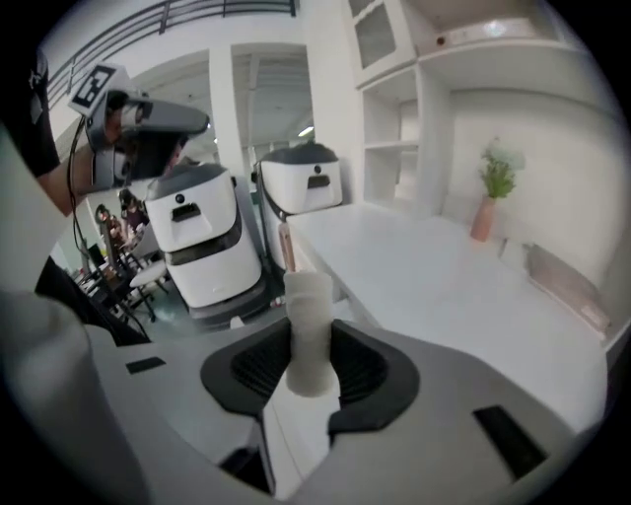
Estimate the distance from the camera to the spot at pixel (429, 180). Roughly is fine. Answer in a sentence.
I'd say 405 mm.
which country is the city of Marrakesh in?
Marrakesh is in Morocco.
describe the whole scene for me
A wide fisheye view shows dark gripper fingers closed around a pale cylinder, next to a white desk with shelves above it. Two white machines with dark tops stand behind, and someone's arm is by a dark device with a black and white marker at the upper left. More people and chairs are visible in the background on the left.
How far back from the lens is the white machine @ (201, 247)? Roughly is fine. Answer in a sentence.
I'd estimate 735 mm.
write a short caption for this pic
A gripper holds a whitish cylindrical object beside a white desk in a bright room.
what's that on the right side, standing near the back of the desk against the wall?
It's a pinkish vase with green stems and pale flowers in it.
